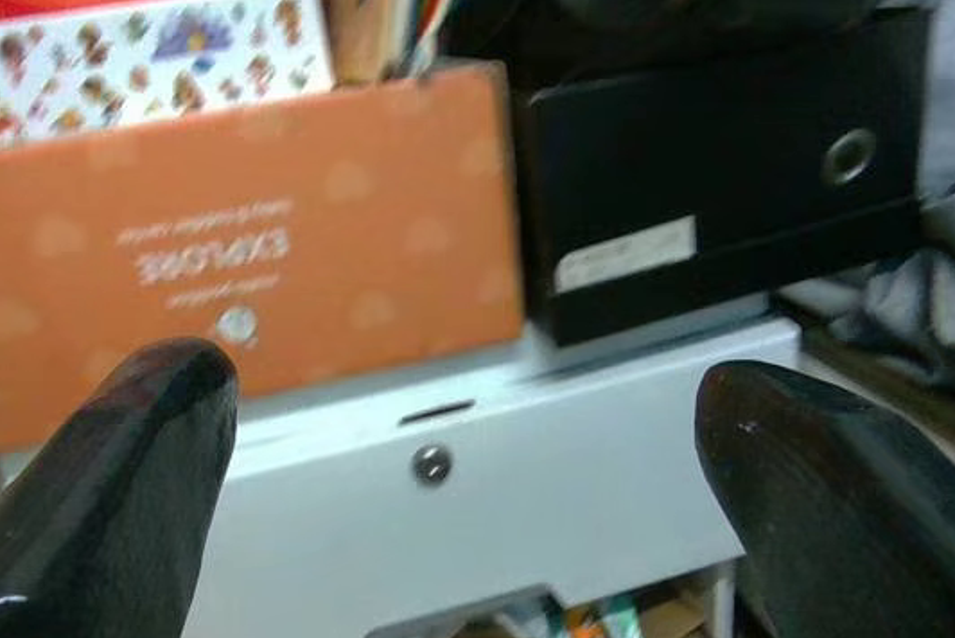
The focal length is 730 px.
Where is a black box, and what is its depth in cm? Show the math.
Pixel: (706, 184)
Endpoints: (522, 224), (918, 135)
Apparent size = sqrt((918 - 522)^2 + (224 - 135)^2) = 406 px
Actual size ≈ 20.0 cm
Distance from the camera = focal length * actual size / apparent size = 730 * 20.0 / 406 = 36.0 cm
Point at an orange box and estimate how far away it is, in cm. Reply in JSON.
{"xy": [322, 234], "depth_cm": 33.8}
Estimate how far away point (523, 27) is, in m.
0.369
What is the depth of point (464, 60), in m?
0.418
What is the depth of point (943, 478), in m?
0.065
